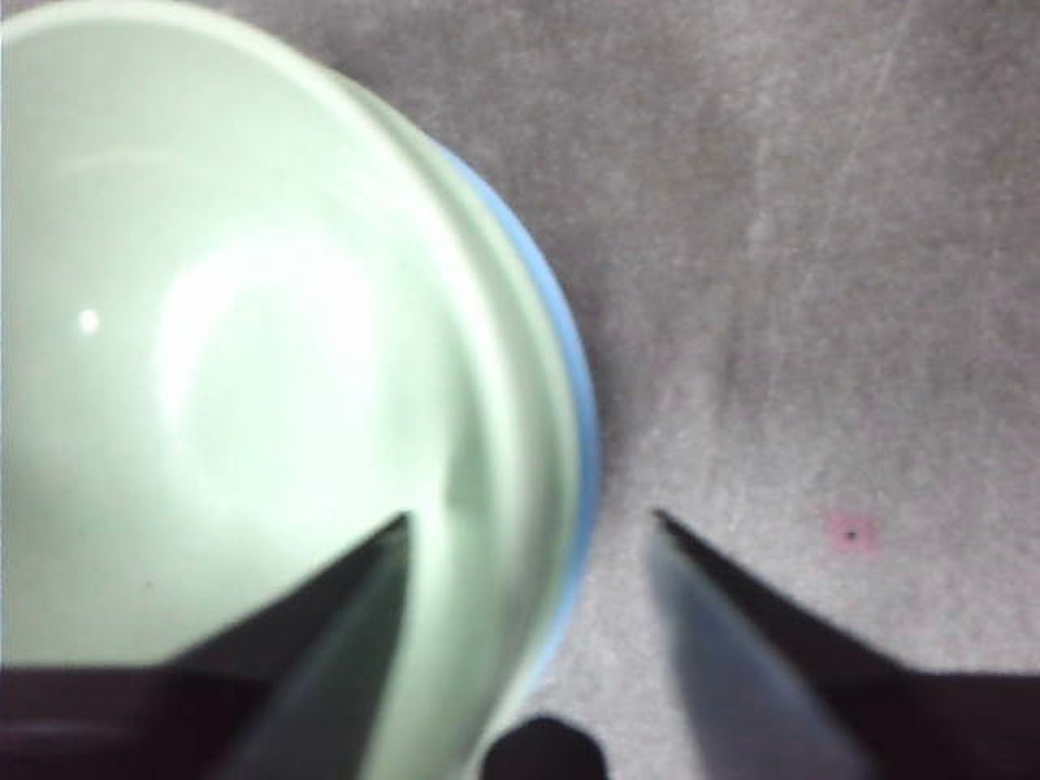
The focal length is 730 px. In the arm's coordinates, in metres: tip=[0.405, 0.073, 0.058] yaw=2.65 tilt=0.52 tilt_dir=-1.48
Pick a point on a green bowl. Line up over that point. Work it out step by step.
Green bowl: at (280, 337)
Going straight down, the gripper lands at: (532, 528)
Error right in the picture ≈ -0.072 m
Error up in the picture ≈ 0.040 m
Picture right, in the arm's axes = (cos(yaw), sin(yaw)) = (cos(2.65), sin(2.65)) = (-0.882, 0.472)
Picture up, in the arm's axes = (-sin(yaw), cos(yaw)) = (-0.472, -0.882)
Move = error right × picture right + error up × picture up = -0.072 × (-0.882, 0.472) + 0.040 × (-0.472, -0.882) = (0.045, -0.069) m
Goal = tip + move = (0.405, 0.073) + (0.045, -0.069) = (0.450, 0.004) m
Length of the move = √(0.045² + (-0.069)²) = 0.082 m
Lined up before the move (within 0.02 m)? 0.082 ≥ 0.02, so no
